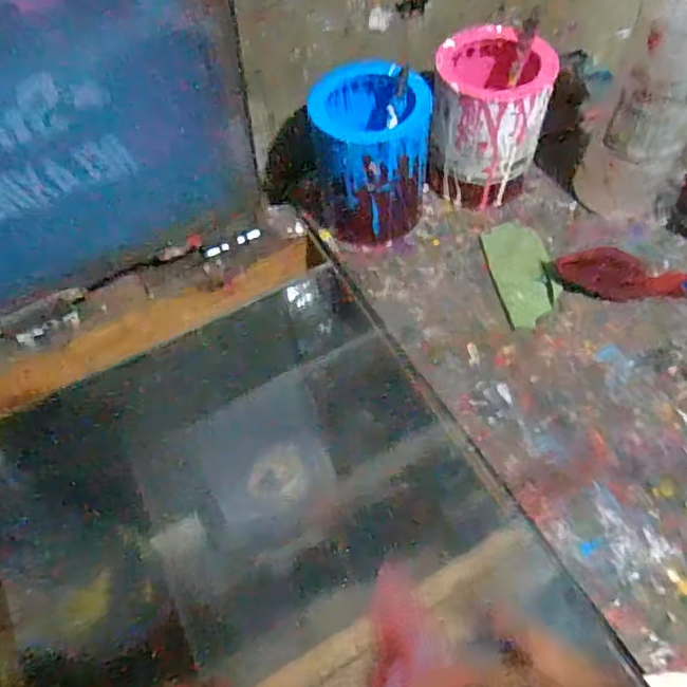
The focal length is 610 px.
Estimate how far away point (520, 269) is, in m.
0.589
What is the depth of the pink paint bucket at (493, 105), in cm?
61.3
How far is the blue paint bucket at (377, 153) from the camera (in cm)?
59.6
